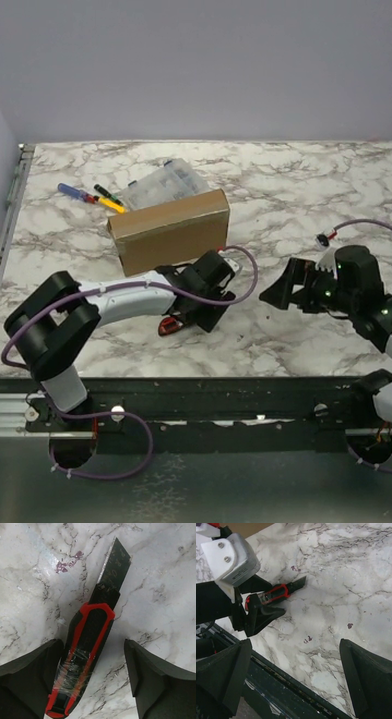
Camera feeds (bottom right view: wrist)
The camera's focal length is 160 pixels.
Q1. gap between jaw tips and the dark frame rail seen at column 291, row 686?
A1. About 21.6 centimetres.

